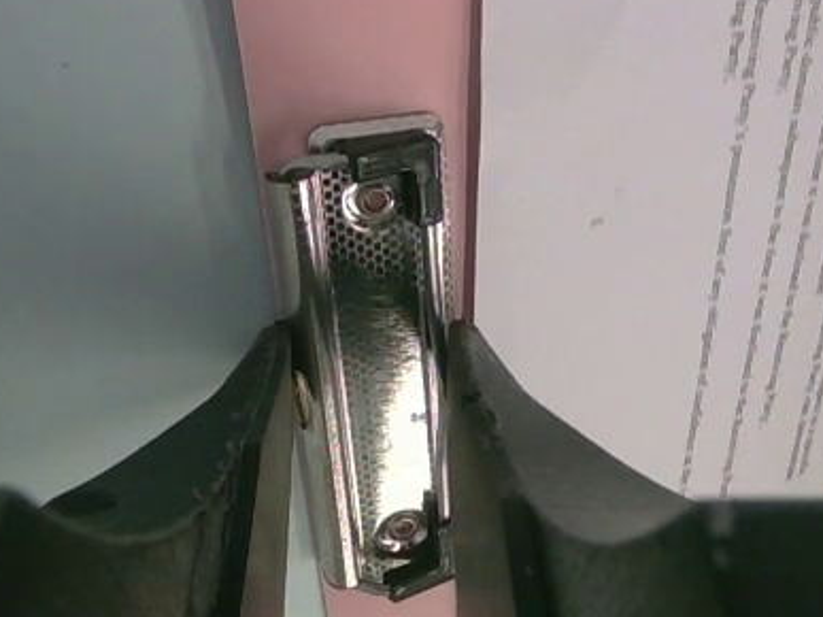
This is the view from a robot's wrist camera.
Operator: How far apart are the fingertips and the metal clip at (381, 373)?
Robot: 7 millimeters
